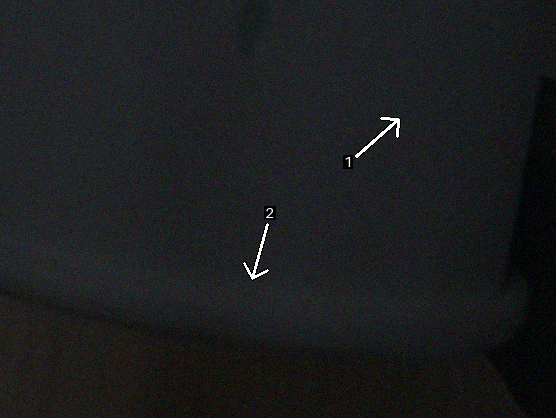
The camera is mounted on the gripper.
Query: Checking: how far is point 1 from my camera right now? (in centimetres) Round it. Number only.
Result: 6
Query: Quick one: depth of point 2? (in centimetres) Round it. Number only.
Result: 6
